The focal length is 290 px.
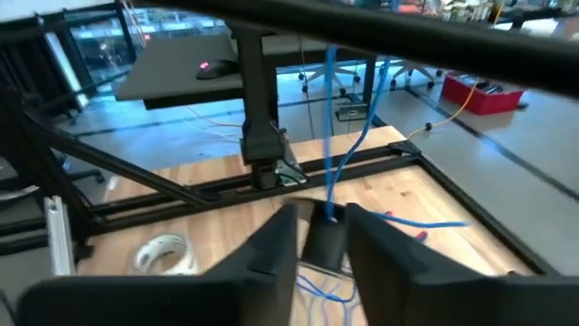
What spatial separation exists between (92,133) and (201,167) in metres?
2.293

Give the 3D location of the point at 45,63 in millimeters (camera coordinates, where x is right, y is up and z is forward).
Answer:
(-1942, 777, 2251)

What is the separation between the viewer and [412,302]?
0.186 feet

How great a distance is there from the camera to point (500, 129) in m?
2.300

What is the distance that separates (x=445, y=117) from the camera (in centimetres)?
250.1

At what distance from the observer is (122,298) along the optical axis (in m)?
0.035

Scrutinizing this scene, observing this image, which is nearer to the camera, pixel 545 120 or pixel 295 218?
pixel 295 218

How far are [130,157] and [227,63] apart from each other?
168.4 centimetres

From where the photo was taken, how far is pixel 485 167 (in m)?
1.941

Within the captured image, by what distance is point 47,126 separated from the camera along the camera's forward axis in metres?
0.440

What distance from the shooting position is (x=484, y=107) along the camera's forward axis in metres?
2.466

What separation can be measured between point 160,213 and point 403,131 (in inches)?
83.37

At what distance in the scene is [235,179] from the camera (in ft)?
2.132

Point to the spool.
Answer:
[323,240]

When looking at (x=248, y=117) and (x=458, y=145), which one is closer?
(x=248, y=117)

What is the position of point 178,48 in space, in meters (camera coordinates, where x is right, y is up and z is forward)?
(-0.428, 0.423, 1.068)

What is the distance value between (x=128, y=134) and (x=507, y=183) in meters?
2.804

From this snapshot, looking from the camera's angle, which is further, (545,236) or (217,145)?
(217,145)
